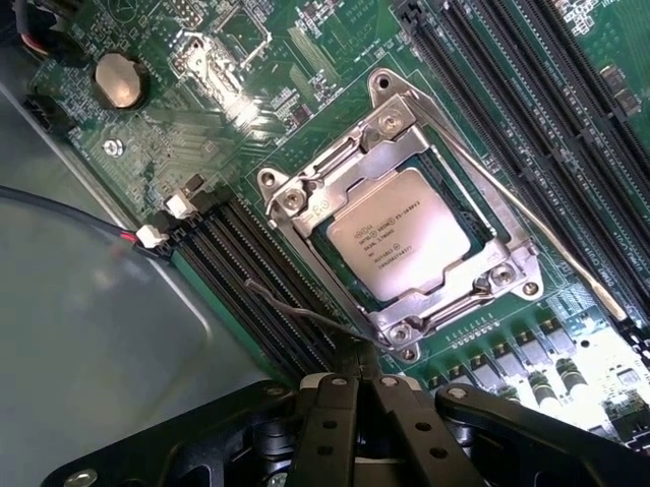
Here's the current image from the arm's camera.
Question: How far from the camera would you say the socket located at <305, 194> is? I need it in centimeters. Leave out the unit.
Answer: 15

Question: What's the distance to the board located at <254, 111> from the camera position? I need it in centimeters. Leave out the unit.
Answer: 15

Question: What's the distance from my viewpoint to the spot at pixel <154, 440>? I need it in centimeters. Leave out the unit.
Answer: 8

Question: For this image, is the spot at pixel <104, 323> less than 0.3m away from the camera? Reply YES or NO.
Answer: YES

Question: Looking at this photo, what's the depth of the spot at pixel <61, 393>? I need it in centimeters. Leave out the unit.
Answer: 12

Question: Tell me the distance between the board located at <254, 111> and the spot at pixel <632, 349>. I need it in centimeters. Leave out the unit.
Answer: 17

